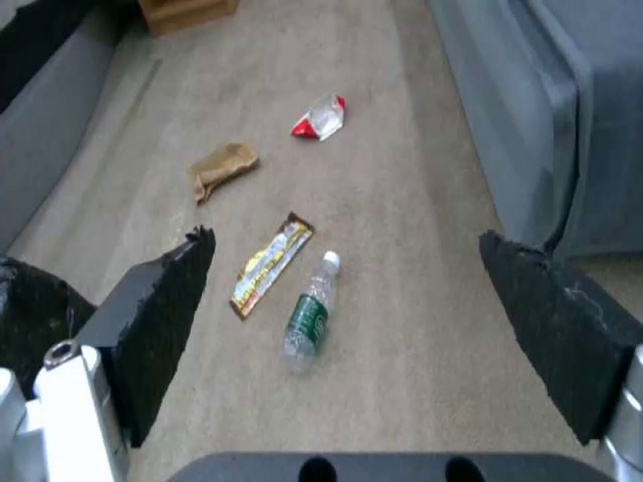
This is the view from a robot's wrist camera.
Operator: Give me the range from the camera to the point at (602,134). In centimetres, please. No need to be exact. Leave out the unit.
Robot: 34
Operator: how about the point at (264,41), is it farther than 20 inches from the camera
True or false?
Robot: true
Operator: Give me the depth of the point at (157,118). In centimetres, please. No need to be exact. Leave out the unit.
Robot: 111
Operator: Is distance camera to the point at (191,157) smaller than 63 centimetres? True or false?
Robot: false
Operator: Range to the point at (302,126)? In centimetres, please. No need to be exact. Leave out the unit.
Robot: 88
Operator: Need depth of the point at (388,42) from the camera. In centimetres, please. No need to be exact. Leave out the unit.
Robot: 105
